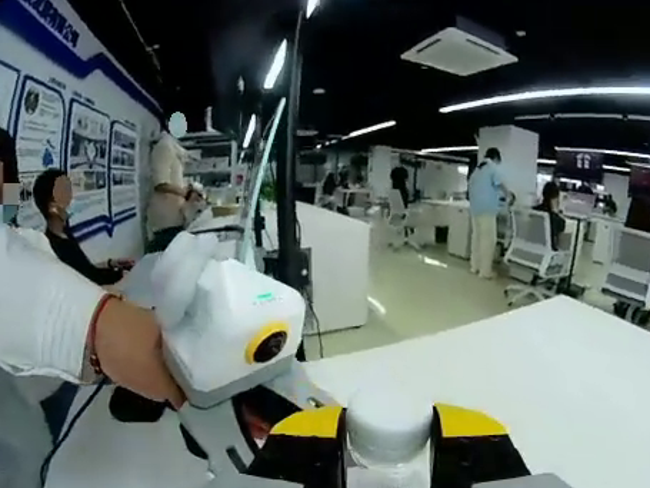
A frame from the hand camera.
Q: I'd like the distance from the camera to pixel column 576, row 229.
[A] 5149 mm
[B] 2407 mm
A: [B] 2407 mm
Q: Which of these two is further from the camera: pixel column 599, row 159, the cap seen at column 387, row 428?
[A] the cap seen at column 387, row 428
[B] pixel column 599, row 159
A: [B] pixel column 599, row 159
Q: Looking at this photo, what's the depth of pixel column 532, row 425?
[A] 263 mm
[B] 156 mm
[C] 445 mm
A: [A] 263 mm
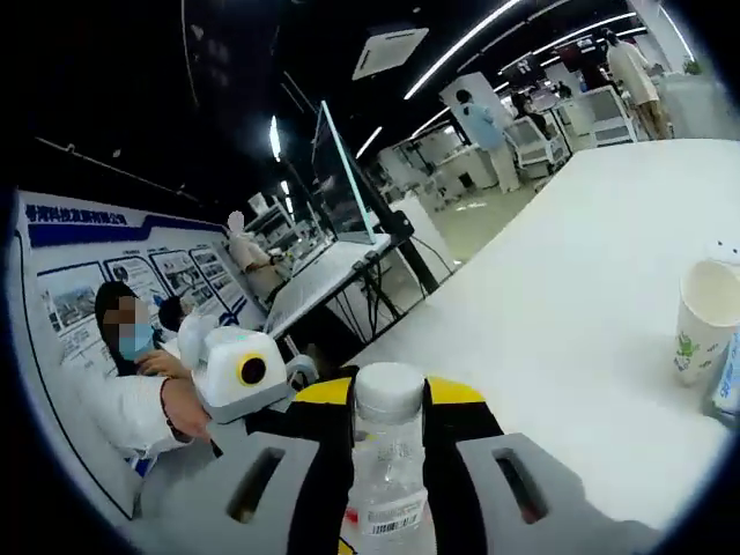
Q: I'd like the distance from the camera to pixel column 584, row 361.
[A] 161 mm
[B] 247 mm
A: [A] 161 mm
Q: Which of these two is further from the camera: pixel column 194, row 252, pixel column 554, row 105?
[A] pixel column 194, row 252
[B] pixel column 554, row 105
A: [A] pixel column 194, row 252
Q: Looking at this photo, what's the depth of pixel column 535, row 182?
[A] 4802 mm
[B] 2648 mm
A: [B] 2648 mm
